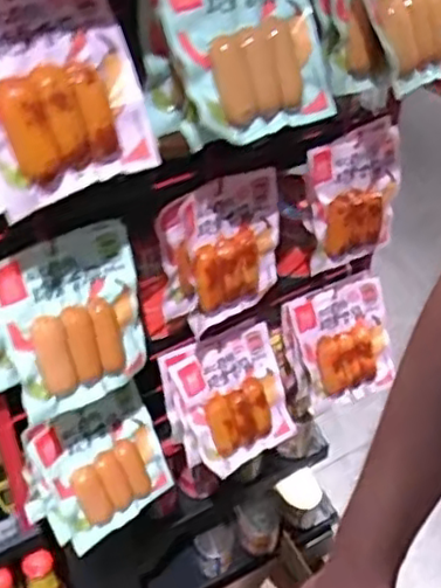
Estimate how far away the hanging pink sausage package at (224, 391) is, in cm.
84.2
